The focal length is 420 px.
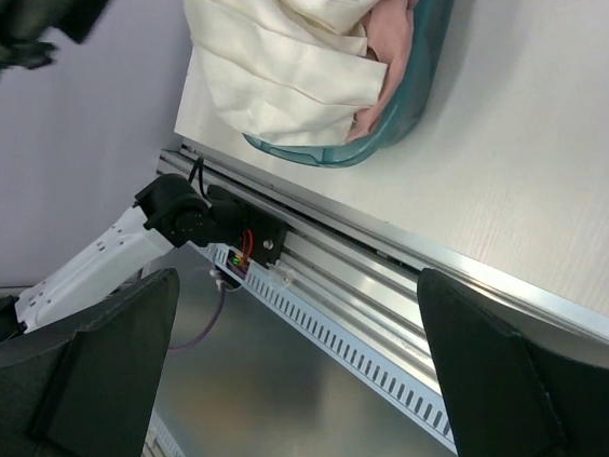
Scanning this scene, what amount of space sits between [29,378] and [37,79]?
0.750 m

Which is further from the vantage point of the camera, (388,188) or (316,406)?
(316,406)

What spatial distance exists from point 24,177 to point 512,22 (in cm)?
73.9

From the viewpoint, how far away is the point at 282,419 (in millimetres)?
559

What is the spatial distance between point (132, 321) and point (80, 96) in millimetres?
734

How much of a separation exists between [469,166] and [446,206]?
0.141 feet

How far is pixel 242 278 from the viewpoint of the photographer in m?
0.633

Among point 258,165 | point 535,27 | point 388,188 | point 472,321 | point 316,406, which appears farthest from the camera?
point 258,165

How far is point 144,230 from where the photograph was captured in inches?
20.20

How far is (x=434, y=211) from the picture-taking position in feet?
1.381

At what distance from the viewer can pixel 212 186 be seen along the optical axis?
27.34 inches

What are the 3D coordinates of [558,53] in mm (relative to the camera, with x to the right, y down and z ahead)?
(212, -146, 348)

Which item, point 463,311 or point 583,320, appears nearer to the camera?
point 463,311

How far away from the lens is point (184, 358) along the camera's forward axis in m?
0.743

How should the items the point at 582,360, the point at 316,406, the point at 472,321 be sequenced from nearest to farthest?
the point at 582,360 < the point at 472,321 < the point at 316,406

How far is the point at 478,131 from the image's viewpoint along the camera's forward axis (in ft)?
1.289

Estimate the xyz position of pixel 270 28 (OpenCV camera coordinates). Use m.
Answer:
(-0.028, -0.163, 0.341)

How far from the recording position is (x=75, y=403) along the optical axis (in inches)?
3.26

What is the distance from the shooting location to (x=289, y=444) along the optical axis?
0.546m

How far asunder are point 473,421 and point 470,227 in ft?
1.028

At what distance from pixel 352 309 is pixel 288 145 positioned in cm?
19.7

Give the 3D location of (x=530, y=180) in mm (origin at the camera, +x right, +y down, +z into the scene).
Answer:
(193, -41, 360)

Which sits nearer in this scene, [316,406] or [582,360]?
[582,360]
